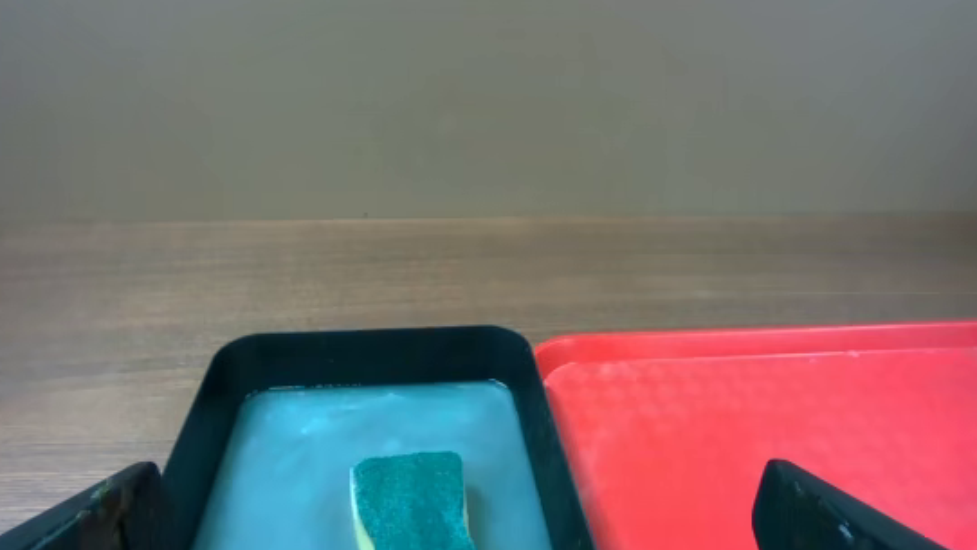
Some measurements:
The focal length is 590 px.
How far should the end effector advance along its axis to be level with the red tray at (893,404)?
a) 95 centimeters b) 47 centimeters c) 23 centimeters
c
Work out how far left or right the red tray at (893,404) is from the claw.
a) left by 28 centimeters b) right by 28 centimeters
b
